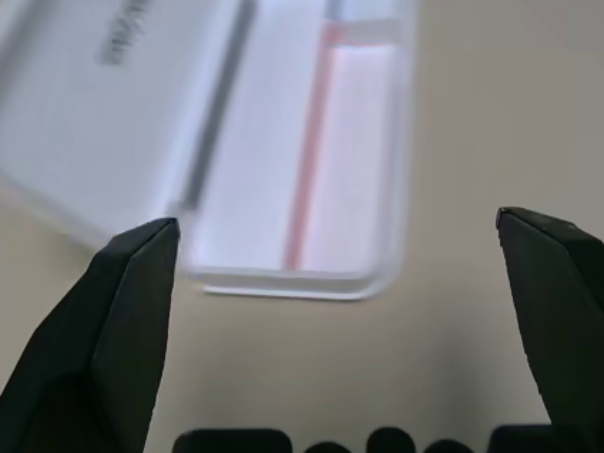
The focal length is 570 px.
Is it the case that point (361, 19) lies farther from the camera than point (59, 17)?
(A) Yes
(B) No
A
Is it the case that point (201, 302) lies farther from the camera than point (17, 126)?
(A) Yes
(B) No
A
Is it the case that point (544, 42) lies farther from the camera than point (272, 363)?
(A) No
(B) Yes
B
